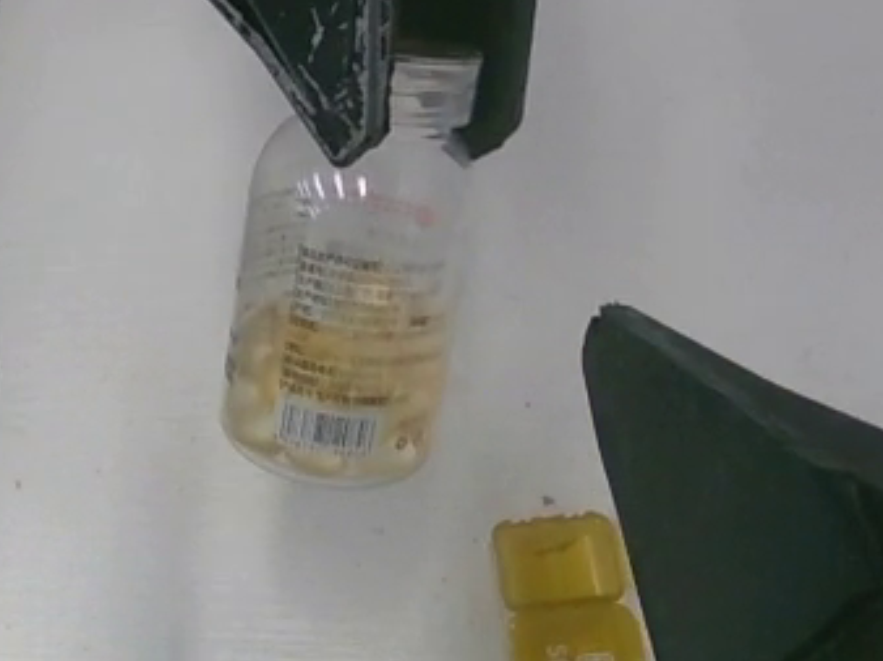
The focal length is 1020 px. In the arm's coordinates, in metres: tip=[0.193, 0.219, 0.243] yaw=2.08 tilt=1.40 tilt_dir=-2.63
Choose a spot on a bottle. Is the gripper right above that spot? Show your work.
Bottle: pixel (351, 246)
Spot straight below the gripper: (307, 464)
Gap right in the picture ≈ 0.011 m
Gap up in the picture ≈ 0.035 m
Picture right, in the arm's axes = (cos(yaw), sin(yaw)) = (cos(2.08), sin(2.08)) = (-0.487, 0.873)
Picture up, in the arm's axes = (-sin(yaw), cos(yaw)) = (-0.873, -0.487)
Move = gap right × picture right + gap up × picture up = 0.011 × (-0.487, 0.873) + 0.035 × (-0.873, -0.487) = (-0.036, -0.007) m
Target = tip + move = (0.193, 0.219) + (-0.036, -0.007) = (0.157, 0.212) m
Length of the move = √((-0.036)² + (-0.007)²) = 0.037 m
Lined up (within 0.02 m)? 0.037 ≥ 0.02, so no
